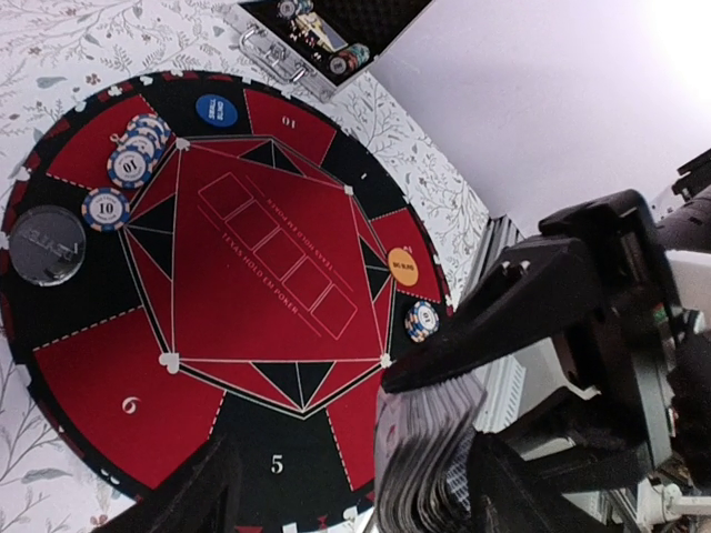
Prompt: Suppose a tracker confused the two and placed the chip at (104, 208) at the blue disc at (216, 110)'s location. In the image, is its error toward the left or right?
Response: right

Prompt: Pushing it toward the image centre, which direction does the chip at (104, 208) go: right or left?
Response: right

Prompt: Say someone nudges the blue disc straight toward the middle of the picture. Would it slide left or right?
Response: right

Prompt: Counting pixel rows from the top of the image, which of the chip at (104, 208) or the blue disc has the higher row index?
Response: the chip

Prompt: Which is nearer to bumping into the top border of the picture: the blue disc or the chip at (104, 208)?
Response: the blue disc

